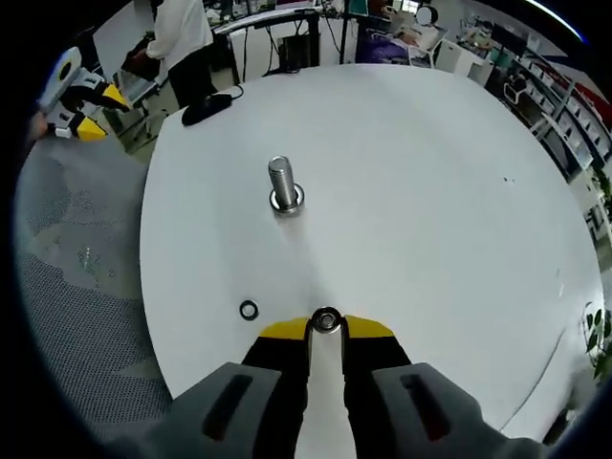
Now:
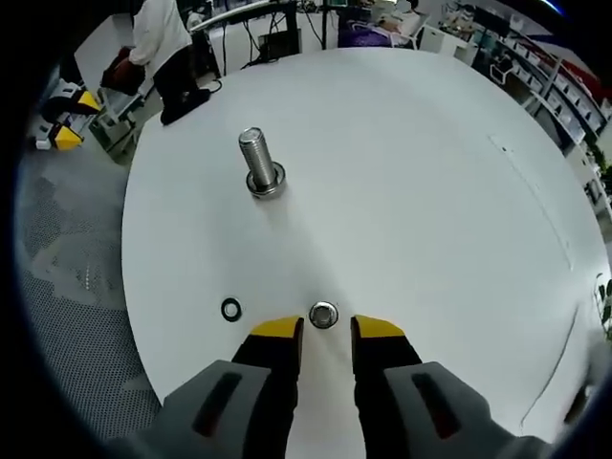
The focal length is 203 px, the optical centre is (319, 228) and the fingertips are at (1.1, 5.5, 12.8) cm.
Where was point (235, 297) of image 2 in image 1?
[252, 299]
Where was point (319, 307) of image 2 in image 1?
[324, 311]
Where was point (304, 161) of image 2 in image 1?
[318, 176]
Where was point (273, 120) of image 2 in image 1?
[292, 136]
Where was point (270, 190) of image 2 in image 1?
[290, 210]
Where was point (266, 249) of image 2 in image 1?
[282, 260]
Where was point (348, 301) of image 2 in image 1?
[346, 306]
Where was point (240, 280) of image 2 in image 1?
[257, 285]
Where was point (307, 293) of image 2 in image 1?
[313, 297]
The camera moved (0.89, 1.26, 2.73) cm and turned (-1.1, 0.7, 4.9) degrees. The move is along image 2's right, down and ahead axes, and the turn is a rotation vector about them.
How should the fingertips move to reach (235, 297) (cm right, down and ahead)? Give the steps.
Same point in image 1: (252, 299)
Lens distortion: too large to triangulate
Estimated depth ≈ 14.4 cm
Right of the camera ≈ -6.7 cm
Down from the camera ≈ 5.5 cm
From the fingertips = (right, down, depth) − fingertips = (-6.7, 5.5, 14.4) − (1.1, 5.5, 12.8) = (-7.8, 0.0, 1.6) cm
Between the fingers? no
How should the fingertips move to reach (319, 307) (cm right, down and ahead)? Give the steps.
Same point in image 1: (324, 311)
Lens distortion: too large to triangulate
Estimated depth ≈ 13.9 cm
Right of the camera ≈ 0.0 cm
Down from the camera ≈ 5.7 cm
From the fingertips = (right, down, depth) − fingertips = (0.0, 5.7, 13.9) − (1.1, 5.5, 12.8) = (-1.1, 0.2, 1.1) cm
Between the fingers? maybe
